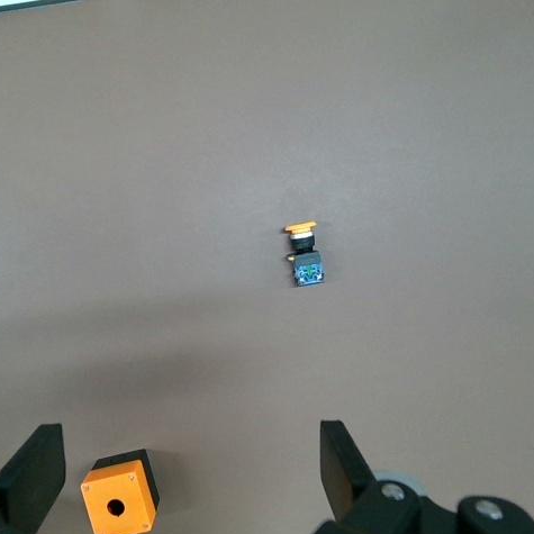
**Would shifting the gripper slightly rightward, as seen by the camera, bring it nearer to the metal bolt @ column 486, row 508?**
yes

**If I want to set a napkin beside the square-capped switch on the side facing the metal bolt @ column 486, row 508, which side of the square-capped switch is that in the image, left or right?**
right

**Suppose a sound pulse were emitted from the camera. Which would it hit sooner, the square-capped switch or the metal bolt @ column 486, row 508?**
the metal bolt

**If I tell someone to run a cable straight from the camera to one object, which needs less cable, the metal bolt @ column 486, row 508 or the square-capped switch?**
the metal bolt

**Where would the square-capped switch land, top or bottom, once the image is given a quarter-turn counterclockwise?**
bottom

